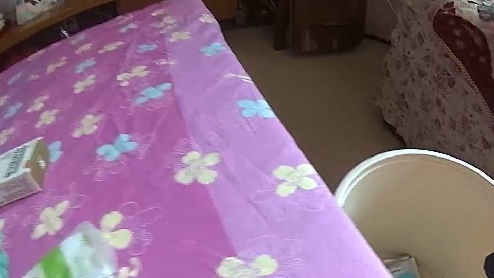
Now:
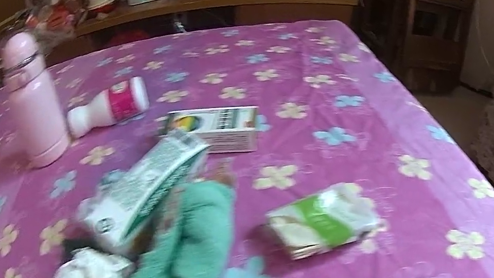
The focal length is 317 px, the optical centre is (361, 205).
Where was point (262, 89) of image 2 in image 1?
[72, 105]
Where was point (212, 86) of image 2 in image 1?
[34, 114]
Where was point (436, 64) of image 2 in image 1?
[335, 20]
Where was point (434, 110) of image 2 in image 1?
[336, 69]
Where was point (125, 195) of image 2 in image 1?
out of view
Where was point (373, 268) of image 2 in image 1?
out of view
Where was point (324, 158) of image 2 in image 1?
[97, 182]
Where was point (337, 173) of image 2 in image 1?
[104, 200]
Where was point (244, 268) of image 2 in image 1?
out of view
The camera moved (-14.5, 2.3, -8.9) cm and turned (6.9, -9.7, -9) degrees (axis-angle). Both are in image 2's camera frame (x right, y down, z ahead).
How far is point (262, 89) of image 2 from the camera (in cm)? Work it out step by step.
Same point in image 1: (72, 105)
Lens distortion: too large to triangulate
Depth by eye ≈ 40.4 cm
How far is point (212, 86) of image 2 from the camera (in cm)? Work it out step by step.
Same point in image 1: (34, 114)
Lens distortion: too large to triangulate
Depth by eye ≈ 39.7 cm
